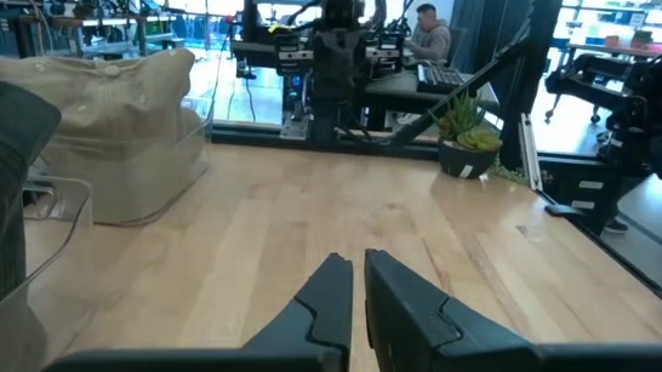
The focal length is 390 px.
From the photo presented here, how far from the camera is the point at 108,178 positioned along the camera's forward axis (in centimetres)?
41.8

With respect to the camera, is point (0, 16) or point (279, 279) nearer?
point (279, 279)

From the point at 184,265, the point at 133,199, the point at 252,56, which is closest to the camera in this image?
the point at 184,265

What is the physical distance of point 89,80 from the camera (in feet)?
1.399

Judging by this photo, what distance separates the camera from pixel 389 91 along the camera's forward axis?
3.559ft

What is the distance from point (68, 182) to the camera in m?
0.409

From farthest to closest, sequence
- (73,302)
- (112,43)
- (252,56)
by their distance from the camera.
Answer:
(112,43) → (252,56) → (73,302)

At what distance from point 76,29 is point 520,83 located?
384.0cm

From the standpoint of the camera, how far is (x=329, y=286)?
0.265ft

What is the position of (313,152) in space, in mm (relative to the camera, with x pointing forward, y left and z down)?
(745, 34, -64)

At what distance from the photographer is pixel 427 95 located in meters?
1.057

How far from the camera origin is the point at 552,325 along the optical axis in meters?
0.357

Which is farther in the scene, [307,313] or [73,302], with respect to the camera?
[73,302]

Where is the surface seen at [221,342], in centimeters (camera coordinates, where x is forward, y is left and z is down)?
(30.2, 8.6, 12.3)

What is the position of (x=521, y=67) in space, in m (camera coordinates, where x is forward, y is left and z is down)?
(0.699, -0.334, -0.208)

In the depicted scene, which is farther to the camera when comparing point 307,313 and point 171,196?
point 171,196

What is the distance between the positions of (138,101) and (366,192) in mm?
334

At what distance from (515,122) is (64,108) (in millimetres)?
700

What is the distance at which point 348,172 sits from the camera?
661mm

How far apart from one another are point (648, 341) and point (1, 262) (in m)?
0.496

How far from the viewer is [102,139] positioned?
395mm

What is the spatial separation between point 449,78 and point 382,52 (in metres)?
0.670

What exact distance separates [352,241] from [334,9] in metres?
0.331
